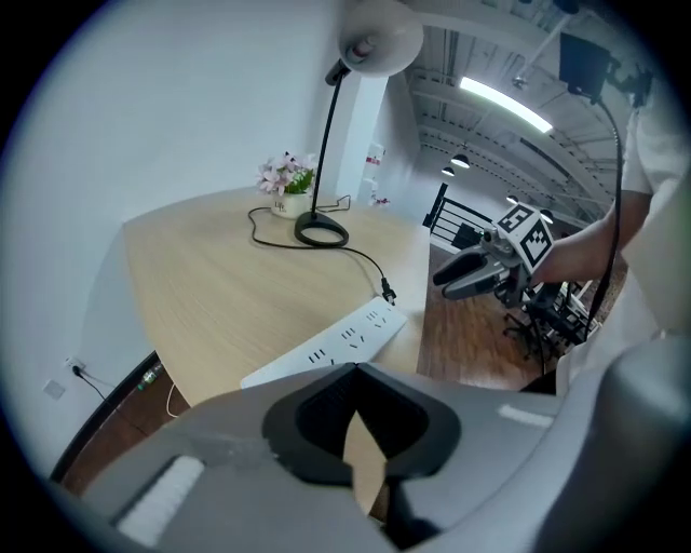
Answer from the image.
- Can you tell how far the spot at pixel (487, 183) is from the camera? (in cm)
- 286.5 cm.
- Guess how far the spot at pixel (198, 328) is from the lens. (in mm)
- 154 mm.
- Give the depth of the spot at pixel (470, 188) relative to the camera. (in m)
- 3.103 m.
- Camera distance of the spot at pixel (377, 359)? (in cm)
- 18.3 cm.
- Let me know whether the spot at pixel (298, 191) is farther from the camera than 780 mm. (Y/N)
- N.
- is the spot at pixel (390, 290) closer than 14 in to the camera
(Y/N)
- Y.
